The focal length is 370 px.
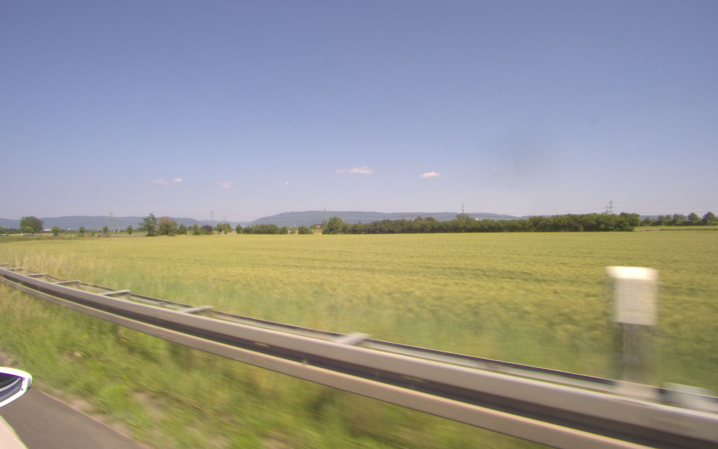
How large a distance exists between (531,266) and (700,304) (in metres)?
11.1

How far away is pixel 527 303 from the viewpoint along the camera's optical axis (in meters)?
9.42

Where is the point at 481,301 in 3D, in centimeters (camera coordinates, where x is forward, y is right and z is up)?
(943, 313, -189)

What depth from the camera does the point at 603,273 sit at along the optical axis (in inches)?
698

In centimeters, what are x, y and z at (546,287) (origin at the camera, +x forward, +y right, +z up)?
(1314, 668, -216)

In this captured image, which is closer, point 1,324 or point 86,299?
point 86,299

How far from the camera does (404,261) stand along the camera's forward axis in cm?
2539

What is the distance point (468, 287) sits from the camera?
12049 mm

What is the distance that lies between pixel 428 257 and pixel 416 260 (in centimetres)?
285

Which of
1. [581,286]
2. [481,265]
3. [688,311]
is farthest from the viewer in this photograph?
[481,265]

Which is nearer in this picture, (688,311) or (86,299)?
(86,299)

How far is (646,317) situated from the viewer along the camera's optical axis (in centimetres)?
797

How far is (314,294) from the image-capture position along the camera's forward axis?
11.2 metres

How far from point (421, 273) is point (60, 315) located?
48.4ft

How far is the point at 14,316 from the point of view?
17.7ft

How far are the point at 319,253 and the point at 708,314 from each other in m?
28.1

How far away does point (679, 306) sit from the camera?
989 cm

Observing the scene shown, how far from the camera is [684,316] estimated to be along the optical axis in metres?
8.49

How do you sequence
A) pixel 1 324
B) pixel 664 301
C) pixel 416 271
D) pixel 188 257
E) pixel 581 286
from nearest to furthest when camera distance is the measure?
pixel 1 324
pixel 664 301
pixel 581 286
pixel 416 271
pixel 188 257

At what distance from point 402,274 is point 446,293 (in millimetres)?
7672

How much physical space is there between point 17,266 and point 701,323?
573 inches

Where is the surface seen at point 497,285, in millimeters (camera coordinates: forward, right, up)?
(13257, 4995, -2121)

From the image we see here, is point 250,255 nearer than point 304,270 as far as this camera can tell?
No
